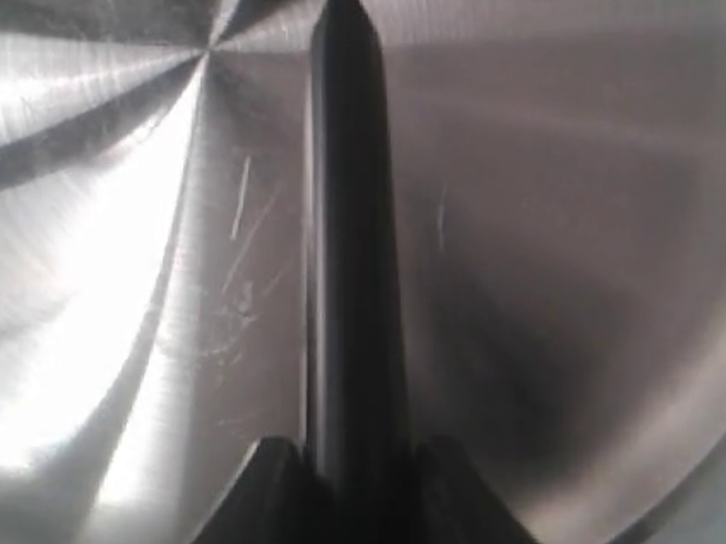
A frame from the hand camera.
* **deeper object, the point at (255, 490) vs the point at (358, 130):** the point at (358, 130)
* **estimated depth of the point at (682, 375):** 16.8 centimetres
* **the point at (379, 320) depth from viewpoint:** 11.5 centimetres
* **the point at (156, 129) camera depth:** 19.2 centimetres
* **camera-to-point at (273, 390) distance:** 18.3 centimetres
